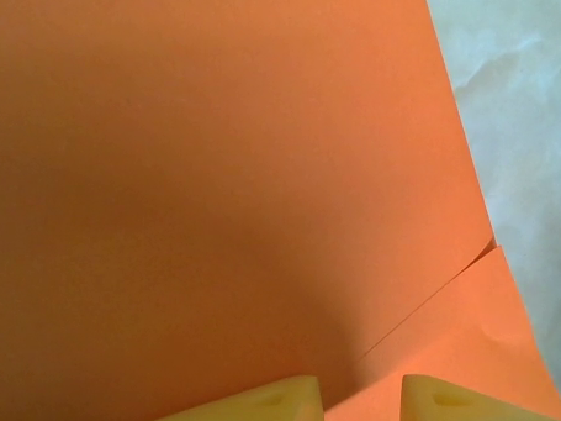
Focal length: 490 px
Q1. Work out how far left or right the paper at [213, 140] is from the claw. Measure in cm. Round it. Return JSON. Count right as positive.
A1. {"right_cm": -2}

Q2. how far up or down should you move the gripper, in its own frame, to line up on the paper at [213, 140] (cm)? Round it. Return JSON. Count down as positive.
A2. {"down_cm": -5}

